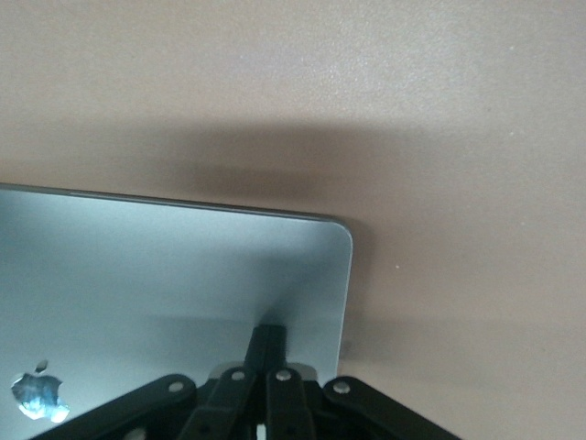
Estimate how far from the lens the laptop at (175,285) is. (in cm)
16.0
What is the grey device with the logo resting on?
A plain tan surface
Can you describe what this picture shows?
A black gripper is over the corner of a closed grey laptop with a shiny apple logo, lying on a plain tan surface.
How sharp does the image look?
Slightly soft and grainy
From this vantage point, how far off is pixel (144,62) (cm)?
14.2
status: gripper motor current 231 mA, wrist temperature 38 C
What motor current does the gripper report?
The gripper reports a motor current of 231 mA.
